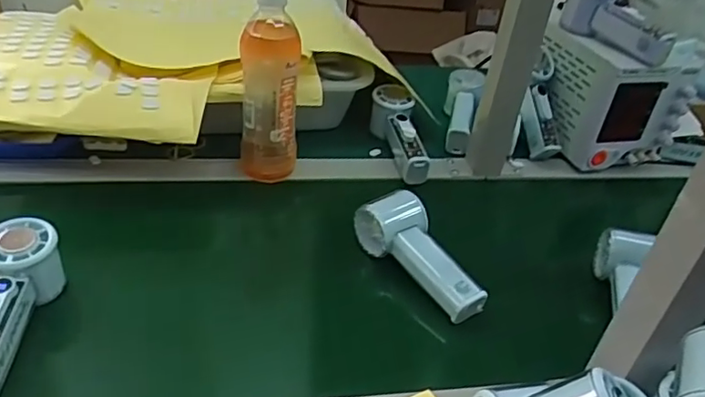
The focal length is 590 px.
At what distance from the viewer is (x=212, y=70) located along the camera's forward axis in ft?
2.412

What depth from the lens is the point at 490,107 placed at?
2.292 feet

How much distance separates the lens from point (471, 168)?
29.13 inches

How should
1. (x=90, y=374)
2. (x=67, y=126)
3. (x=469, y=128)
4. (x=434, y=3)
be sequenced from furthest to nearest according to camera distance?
1. (x=434, y=3)
2. (x=469, y=128)
3. (x=90, y=374)
4. (x=67, y=126)

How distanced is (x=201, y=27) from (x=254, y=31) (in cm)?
21.6

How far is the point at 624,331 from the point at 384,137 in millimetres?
403

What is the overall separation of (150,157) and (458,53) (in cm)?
86.2

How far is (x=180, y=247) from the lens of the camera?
72.7 cm

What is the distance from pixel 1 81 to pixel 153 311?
11.87 inches

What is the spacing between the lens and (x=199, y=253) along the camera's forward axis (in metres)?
0.731

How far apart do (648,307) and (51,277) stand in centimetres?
48.7

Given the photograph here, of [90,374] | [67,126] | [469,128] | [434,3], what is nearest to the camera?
[67,126]

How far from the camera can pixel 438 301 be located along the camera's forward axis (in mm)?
556

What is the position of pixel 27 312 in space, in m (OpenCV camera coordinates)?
(-0.267, 0.094, 0.489)

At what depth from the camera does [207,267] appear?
2.403 feet

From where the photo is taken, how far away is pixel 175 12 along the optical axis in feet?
2.635

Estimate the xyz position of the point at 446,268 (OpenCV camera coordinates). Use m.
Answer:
(0.090, 0.067, 0.569)

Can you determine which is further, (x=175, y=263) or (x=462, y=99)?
(x=462, y=99)

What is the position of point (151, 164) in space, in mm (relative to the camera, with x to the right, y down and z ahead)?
(-241, -41, 714)

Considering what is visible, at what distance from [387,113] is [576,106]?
9.51 inches

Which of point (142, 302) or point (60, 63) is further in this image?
point (142, 302)

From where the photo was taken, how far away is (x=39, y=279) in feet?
1.660

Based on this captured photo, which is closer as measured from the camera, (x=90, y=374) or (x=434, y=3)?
(x=90, y=374)
